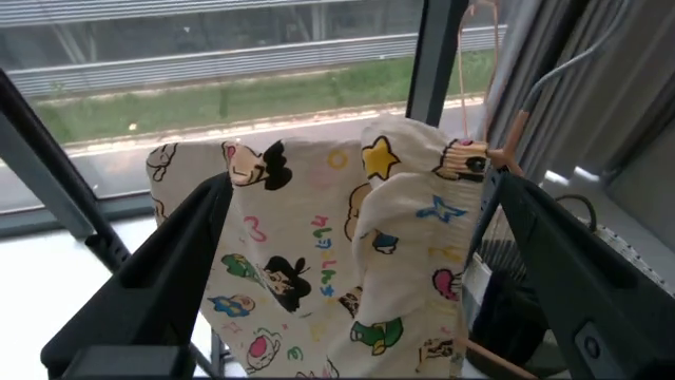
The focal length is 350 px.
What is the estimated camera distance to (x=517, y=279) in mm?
771
